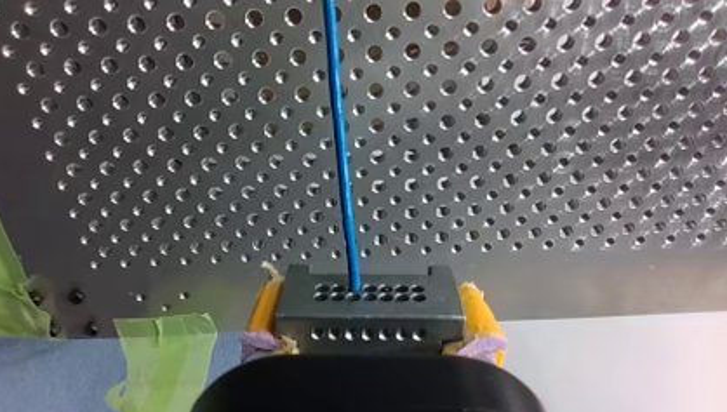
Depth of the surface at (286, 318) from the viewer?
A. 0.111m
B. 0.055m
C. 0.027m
A. 0.111m

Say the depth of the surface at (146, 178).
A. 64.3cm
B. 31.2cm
B. 31.2cm

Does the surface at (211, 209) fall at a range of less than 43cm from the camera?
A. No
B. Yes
B. Yes

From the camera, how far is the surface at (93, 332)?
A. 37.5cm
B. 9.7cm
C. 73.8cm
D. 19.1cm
A. 37.5cm

